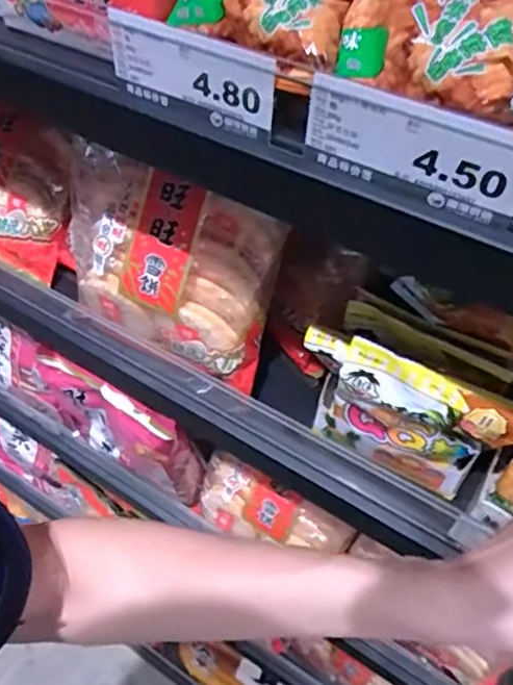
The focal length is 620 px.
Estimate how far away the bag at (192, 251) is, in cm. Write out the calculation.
Edge pixels: (78, 138), (247, 394)
Real size: about 22.9 cm
Size in the image = sqrt((247 - 78)^2 + (394 - 138)^2) = 307 px
Depth = focal length * real size / size in the image = 620 * 22.9 / 307 = 46.2 cm
